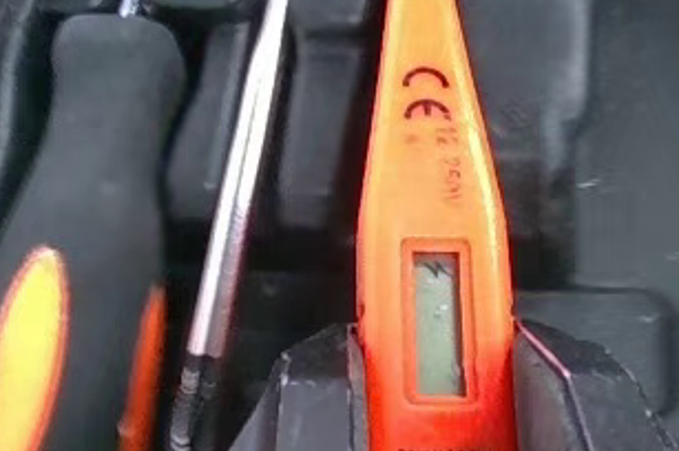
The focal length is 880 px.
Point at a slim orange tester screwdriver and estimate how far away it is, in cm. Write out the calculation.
Pixel: (443, 374)
Edges: (358, 309), (511, 304)
Size in pixels = √((511 - 358)² + (309 - 304)²) = 153 px
Actual size ≈ 1.6 cm
Depth = focal length · actual size / size in pixels = 880 · 1.6 / 153 = 9.2 cm
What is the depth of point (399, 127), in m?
0.102
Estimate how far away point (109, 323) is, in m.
0.106
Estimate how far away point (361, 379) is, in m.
0.084
